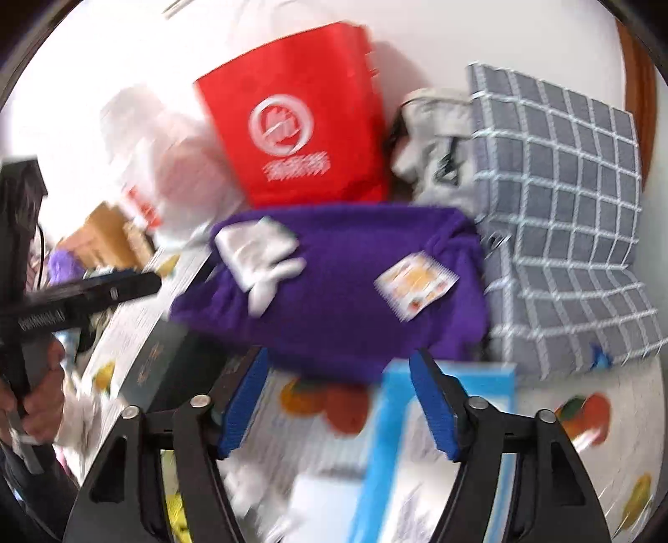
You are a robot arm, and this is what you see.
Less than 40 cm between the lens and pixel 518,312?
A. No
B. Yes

B

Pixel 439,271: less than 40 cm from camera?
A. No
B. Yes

B

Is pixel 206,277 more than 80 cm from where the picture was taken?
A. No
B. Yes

A

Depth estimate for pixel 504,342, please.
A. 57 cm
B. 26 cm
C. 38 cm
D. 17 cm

D

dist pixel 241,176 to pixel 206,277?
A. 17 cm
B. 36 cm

A

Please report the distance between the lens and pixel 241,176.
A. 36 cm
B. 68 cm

A

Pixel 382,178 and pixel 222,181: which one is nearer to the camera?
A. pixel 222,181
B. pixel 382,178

B

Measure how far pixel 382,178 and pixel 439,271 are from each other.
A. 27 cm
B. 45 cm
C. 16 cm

C

